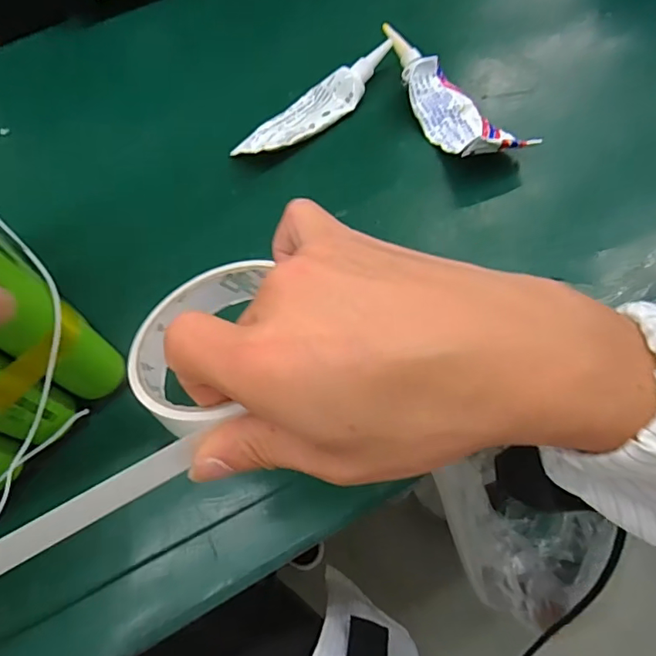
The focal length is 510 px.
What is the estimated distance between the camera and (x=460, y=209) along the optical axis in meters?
0.348

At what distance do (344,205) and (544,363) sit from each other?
228 mm

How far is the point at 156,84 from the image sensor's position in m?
0.426

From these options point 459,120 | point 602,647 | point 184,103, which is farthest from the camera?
point 602,647

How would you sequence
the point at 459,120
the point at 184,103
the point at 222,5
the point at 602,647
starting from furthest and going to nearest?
the point at 602,647
the point at 222,5
the point at 184,103
the point at 459,120

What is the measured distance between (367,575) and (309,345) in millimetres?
915

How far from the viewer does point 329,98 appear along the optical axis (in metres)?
0.377

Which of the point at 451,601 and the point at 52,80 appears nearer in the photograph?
the point at 52,80

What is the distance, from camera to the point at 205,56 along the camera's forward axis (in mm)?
444

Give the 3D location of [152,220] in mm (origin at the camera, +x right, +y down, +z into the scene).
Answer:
(-123, -75, 353)

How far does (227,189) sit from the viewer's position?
36.3cm

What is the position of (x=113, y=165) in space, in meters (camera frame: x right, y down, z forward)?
(-0.164, -0.124, 0.386)

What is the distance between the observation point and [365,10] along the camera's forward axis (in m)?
0.486

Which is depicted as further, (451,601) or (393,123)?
(451,601)

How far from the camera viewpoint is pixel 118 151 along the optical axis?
393 mm

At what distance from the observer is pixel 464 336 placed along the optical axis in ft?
0.470

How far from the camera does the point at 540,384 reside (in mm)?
143

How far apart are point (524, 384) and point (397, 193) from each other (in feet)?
0.778

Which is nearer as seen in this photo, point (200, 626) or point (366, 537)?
point (200, 626)

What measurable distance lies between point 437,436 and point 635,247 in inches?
10.23

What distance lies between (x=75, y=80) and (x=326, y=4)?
0.245 meters

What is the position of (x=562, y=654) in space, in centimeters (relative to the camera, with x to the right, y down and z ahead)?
(40.3, 56.3, 87.0)

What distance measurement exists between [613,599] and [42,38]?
1054mm
